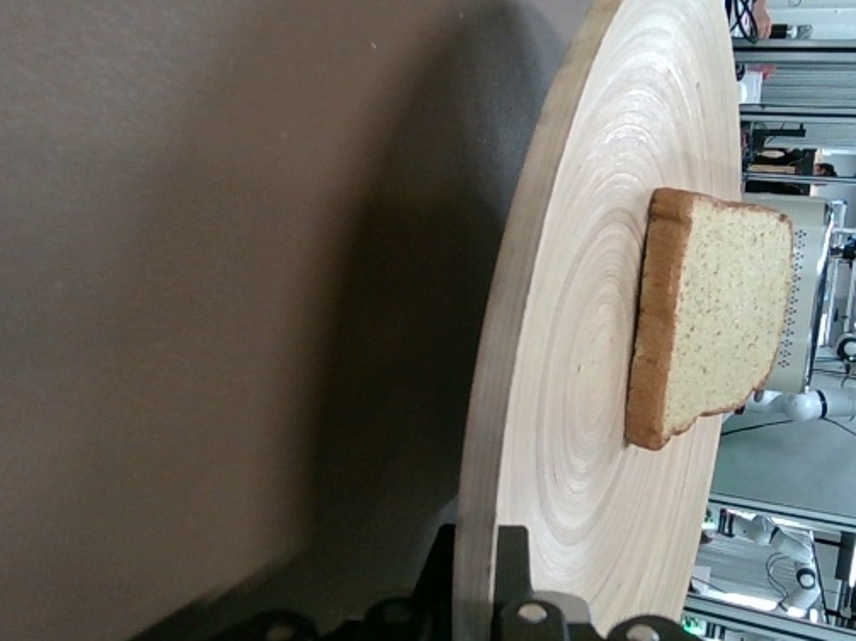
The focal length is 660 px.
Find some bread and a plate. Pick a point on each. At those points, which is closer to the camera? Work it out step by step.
Bread: pixel (715, 318), depth ~ 27.6 cm
Plate: pixel (603, 238), depth ~ 21.7 cm
Compare the depths: 21.7 < 27.6
Answer: plate
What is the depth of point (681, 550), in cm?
33.5
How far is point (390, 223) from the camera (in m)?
0.176
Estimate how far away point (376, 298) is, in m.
0.173
